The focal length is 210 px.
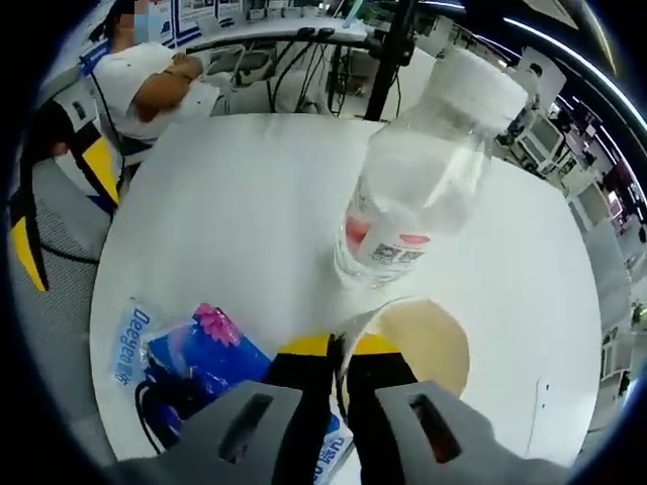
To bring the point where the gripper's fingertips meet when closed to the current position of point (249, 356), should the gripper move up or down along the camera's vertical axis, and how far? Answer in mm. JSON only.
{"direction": "down", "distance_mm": 23}

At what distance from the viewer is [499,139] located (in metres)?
2.184

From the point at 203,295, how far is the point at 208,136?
8.88 inches

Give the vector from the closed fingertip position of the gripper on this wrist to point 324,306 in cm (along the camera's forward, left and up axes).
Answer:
(4.0, 1.8, -0.2)

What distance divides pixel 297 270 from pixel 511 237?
314 millimetres

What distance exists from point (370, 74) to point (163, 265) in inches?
76.27

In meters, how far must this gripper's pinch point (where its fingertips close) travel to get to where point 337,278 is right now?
0.057

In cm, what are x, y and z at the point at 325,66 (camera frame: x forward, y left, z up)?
(113.6, 5.3, 117.3)

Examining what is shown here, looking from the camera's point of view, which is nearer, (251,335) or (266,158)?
(251,335)

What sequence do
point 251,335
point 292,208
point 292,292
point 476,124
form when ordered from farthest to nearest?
point 292,208
point 292,292
point 251,335
point 476,124

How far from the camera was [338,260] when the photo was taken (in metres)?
0.170

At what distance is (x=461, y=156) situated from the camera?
0.061 metres

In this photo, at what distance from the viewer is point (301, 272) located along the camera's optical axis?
17.8 cm

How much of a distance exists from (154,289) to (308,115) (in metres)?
0.311

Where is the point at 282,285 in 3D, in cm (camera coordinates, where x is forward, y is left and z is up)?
(17.0, 4.1, -4.1)

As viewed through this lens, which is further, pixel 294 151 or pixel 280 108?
pixel 280 108

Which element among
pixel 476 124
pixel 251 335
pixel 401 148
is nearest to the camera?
pixel 476 124

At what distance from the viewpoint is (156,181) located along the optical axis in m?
0.199

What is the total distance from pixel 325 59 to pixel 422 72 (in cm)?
75.0

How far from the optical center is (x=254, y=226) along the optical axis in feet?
0.629

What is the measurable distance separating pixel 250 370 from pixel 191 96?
0.756 meters

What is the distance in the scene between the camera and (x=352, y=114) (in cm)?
161.2

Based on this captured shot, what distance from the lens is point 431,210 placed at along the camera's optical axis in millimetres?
76

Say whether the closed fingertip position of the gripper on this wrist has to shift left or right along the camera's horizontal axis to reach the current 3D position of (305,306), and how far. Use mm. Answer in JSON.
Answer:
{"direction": "left", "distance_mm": 33}

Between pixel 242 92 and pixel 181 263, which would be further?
pixel 242 92

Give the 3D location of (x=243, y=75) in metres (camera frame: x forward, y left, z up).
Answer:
(1.495, 0.862, 1.549)

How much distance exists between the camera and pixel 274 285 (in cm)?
16.9
